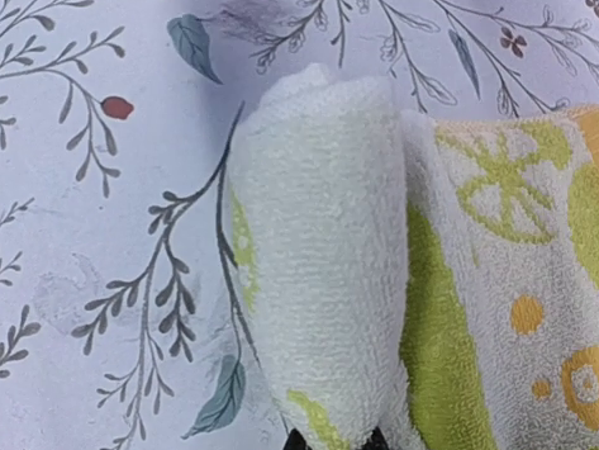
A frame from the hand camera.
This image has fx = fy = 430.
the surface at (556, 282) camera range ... 10.5 cm.
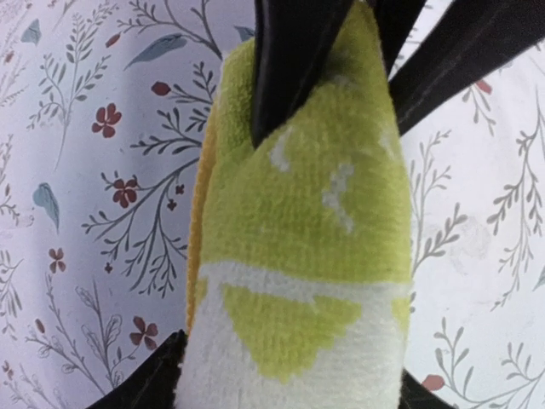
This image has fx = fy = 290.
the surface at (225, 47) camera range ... 11.4 cm.
